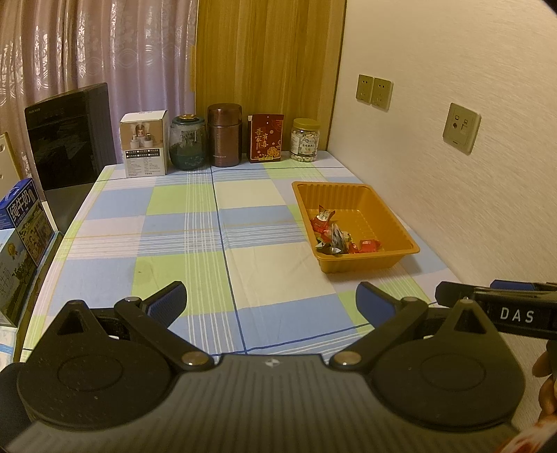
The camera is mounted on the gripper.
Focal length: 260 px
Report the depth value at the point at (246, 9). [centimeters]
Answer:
61.9 centimeters
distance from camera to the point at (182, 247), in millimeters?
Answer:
497 millimeters
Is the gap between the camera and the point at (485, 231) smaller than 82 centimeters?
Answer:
Yep
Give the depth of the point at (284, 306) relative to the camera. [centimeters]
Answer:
40.2 centimeters
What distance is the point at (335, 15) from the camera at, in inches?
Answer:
27.0 inches
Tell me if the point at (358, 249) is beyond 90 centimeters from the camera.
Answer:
Nope
